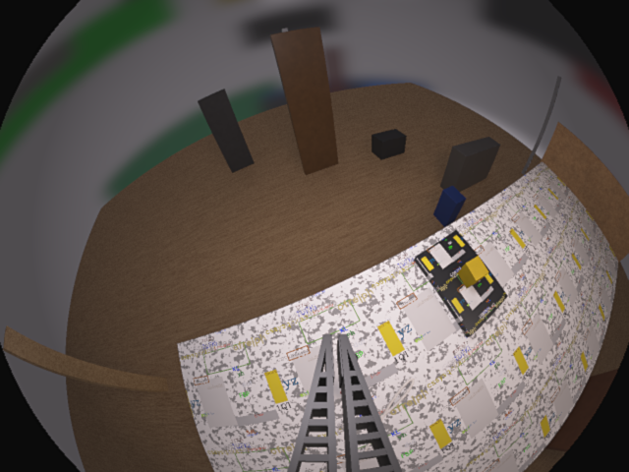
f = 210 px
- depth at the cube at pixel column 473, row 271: 0.347 metres
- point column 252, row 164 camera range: 2.511 metres
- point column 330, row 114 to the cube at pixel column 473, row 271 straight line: 1.848 metres
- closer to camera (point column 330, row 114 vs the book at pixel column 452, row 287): the book at pixel column 452, row 287
